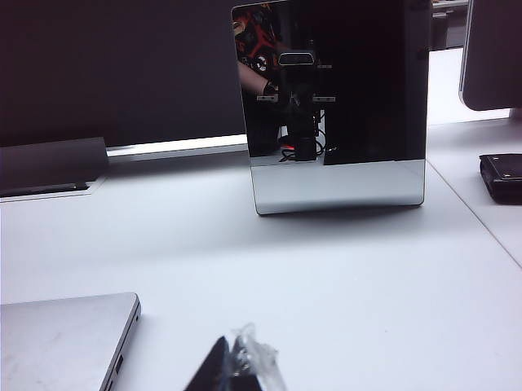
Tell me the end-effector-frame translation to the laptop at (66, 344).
5.7 inches left / 6.4 inches down / 4.6 inches forward.
